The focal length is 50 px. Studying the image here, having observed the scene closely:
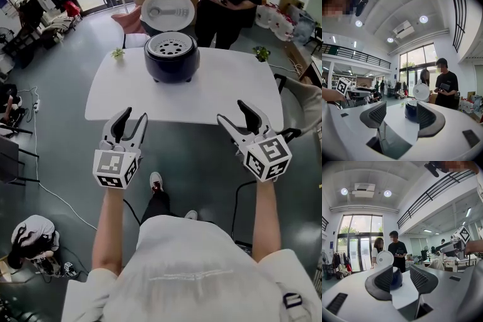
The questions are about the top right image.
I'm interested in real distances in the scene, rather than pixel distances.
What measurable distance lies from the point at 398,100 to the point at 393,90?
140.5 centimetres

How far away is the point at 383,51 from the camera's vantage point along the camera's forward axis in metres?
4.646

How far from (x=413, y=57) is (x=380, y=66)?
3119 millimetres

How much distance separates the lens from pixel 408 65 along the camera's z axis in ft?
13.795

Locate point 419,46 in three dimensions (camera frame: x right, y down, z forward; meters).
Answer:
(1.489, -3.001, 3.520)

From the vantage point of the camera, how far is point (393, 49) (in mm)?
5021

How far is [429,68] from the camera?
3.124 m

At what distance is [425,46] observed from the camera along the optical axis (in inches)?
129.53

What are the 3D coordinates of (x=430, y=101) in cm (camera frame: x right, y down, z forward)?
(118.9, 87.5, 176.8)

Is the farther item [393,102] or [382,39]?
[382,39]

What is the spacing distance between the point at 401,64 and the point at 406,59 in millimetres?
734

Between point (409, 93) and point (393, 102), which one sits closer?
point (393, 102)

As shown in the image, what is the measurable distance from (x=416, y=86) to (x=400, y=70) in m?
4.042

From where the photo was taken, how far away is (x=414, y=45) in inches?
138.19

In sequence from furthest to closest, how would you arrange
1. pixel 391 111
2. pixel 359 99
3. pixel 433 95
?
pixel 433 95 → pixel 391 111 → pixel 359 99

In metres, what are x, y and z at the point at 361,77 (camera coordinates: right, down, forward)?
(-6.172, -0.359, 5.883)

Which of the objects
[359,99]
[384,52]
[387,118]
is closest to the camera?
[359,99]

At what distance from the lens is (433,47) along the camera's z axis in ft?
9.351

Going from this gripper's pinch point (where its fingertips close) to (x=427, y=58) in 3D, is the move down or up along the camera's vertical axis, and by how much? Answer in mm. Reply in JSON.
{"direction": "up", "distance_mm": 1721}

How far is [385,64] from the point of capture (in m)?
4.889

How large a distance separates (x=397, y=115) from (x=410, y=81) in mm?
3489

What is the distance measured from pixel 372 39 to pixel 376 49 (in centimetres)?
126.8

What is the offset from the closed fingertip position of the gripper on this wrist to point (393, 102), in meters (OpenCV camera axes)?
(-0.585, 1.362, 2.809)

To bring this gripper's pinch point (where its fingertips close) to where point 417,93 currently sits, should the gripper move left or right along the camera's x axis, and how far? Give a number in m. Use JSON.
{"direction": "right", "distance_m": 0.247}

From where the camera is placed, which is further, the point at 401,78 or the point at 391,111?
the point at 401,78

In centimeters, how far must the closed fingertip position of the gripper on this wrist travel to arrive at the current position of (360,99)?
26.4

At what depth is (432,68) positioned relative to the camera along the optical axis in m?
2.988
